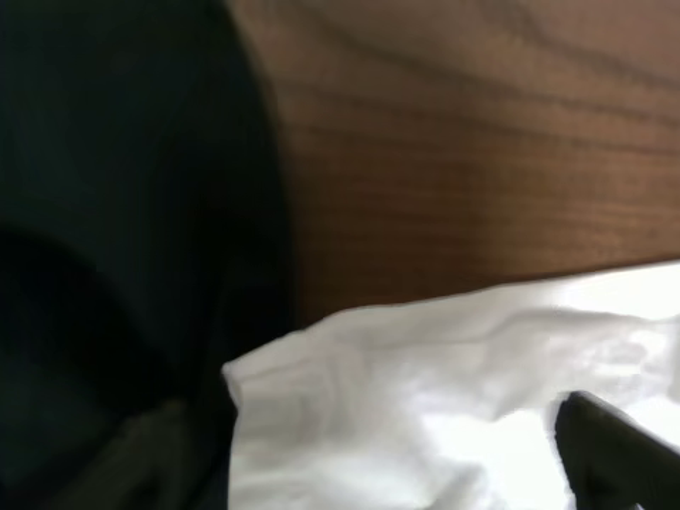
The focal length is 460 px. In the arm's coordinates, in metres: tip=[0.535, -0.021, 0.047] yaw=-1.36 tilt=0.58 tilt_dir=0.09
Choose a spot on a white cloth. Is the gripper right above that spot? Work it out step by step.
White cloth: pixel (394, 401)
Spot straight below the gripper: (355, 381)
Gap right in the picture ~ 0.013 m
Gap up in the picture ~ -0.007 m
Picture right, in the arm's axes = (cos(yaw), sin(yaw)) = (cos(-1.36), sin(-1.36)) = (0.209, -0.978)
Picture up, in the arm's axes = (-sin(yaw), cos(yaw)) = (0.978, 0.209)
Move = gap right * picture right + gap up * picture up = 0.013 * (0.209, -0.978) + (-0.007) * (0.978, 0.209) = (-0.004, -0.014) m
Goal = tip + move = (0.535, -0.021) + (-0.004, -0.014) = (0.531, -0.035) m
Distance to move = sqrt((-0.004)**2 + (-0.014)**2) = 0.015 m
Lined up (within 0.02 m)? 0.015 < 0.02, so yes
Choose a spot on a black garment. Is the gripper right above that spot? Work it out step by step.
Black garment: pixel (102, 235)
Spot straight below the gripper: (355, 381)
Gap right in the picture ~ -0.073 m
Gap up in the picture ~ 0.042 m
Picture right, in the arm's axes = (cos(yaw), sin(yaw)) = (cos(-1.36), sin(-1.36)) = (0.209, -0.978)
Picture up, in the arm's axes = (-sin(yaw), cos(yaw)) = (0.978, 0.209)
Move = gap right * picture right + gap up * picture up = -0.073 * (0.209, -0.978) + 0.042 * (0.978, 0.209) = (0.026, 0.080) m
Goal = tip + move = (0.535, -0.021) + (0.026, 0.080) = (0.561, 0.059) m
Distance to move = sqrt(0.026**2 + 0.080**2) = 0.084 m
Lined up (within 0.02 m)? 0.084 >= 0.02, so no
